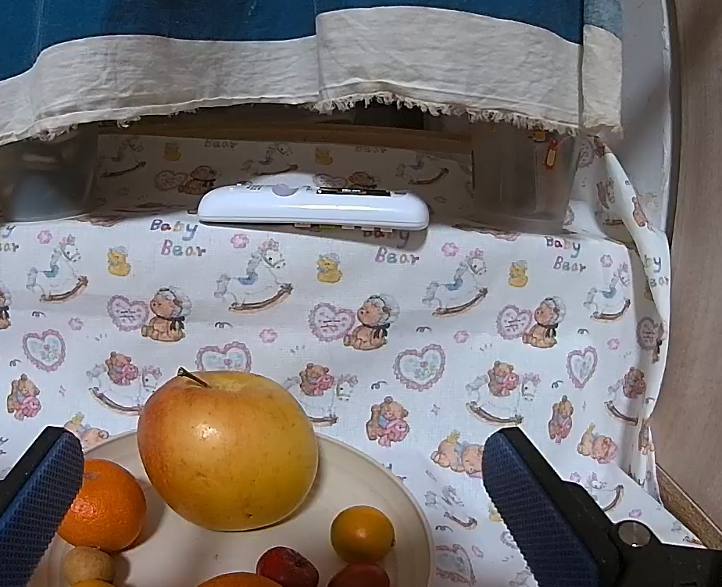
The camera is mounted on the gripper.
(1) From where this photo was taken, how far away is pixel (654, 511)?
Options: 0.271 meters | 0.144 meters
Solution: 0.271 meters
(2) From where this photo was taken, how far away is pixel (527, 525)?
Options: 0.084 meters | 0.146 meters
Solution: 0.084 meters
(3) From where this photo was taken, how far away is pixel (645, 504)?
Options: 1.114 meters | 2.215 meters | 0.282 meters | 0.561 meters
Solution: 0.282 meters
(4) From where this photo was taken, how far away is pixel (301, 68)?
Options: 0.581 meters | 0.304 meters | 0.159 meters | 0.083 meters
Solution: 0.304 meters
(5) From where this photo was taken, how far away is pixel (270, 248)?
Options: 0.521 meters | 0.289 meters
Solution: 0.289 meters
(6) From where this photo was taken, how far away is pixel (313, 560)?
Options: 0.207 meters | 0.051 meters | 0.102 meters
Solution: 0.207 meters
